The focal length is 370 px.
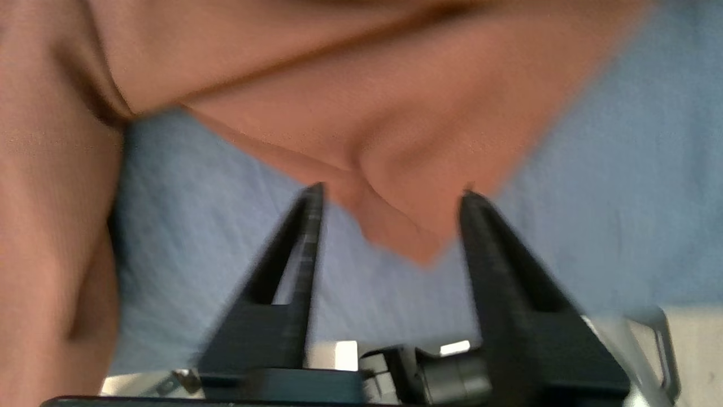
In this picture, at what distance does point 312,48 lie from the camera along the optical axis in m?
0.155

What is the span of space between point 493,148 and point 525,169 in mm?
19

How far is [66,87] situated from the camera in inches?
5.87

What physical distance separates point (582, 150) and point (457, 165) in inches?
2.34

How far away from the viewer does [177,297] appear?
195 mm

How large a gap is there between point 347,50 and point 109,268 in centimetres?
15.6

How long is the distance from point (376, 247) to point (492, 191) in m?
0.065

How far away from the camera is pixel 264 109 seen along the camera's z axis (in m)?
0.164

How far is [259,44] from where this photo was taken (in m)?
0.152

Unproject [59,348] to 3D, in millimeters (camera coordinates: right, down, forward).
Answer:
(-139, 63, 168)

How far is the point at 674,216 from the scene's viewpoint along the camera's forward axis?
189 millimetres

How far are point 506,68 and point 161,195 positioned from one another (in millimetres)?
172

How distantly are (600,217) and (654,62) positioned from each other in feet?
0.247

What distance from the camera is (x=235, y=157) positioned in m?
0.175

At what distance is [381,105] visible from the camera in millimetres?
161

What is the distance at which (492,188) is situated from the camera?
7.16 inches

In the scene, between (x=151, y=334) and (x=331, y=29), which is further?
(x=151, y=334)

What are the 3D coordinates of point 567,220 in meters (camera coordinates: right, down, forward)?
(0.106, 0.005, 0.189)

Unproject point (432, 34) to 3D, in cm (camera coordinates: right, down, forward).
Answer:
(2.9, -7.3, 15.2)
